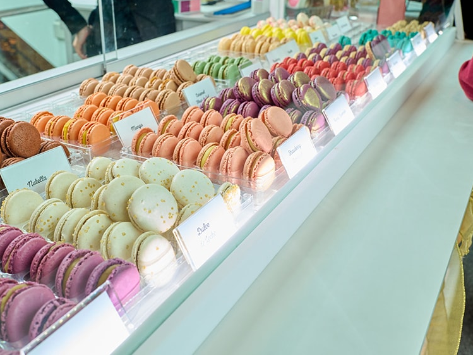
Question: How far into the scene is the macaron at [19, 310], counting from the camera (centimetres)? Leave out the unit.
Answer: 53.0

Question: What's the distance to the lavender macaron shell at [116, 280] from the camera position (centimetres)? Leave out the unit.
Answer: 57.1

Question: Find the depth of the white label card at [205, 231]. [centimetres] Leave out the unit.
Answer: 64.4

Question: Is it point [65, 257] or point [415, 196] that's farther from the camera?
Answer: point [415, 196]

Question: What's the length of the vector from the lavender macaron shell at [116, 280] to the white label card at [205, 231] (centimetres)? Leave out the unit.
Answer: 10.3

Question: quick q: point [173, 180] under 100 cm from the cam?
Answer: Yep.

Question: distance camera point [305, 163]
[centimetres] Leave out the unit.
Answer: 82.2

